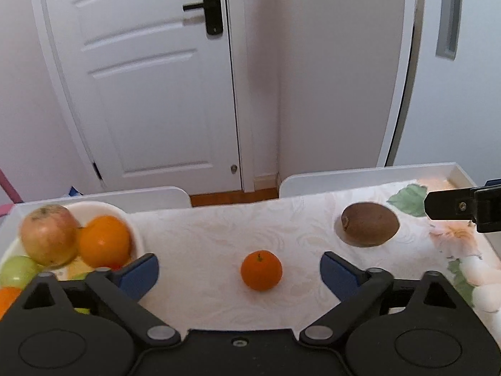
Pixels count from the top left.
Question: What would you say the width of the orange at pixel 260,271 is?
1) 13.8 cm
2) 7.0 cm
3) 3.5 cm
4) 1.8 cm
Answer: 3

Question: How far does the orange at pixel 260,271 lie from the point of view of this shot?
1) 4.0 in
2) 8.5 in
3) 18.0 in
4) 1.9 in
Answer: 2

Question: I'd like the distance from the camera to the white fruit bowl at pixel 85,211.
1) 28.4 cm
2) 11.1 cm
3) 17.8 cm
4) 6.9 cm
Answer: 1

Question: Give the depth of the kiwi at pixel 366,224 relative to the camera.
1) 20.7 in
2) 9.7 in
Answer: 2

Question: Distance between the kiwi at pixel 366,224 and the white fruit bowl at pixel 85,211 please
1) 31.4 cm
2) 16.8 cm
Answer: 1

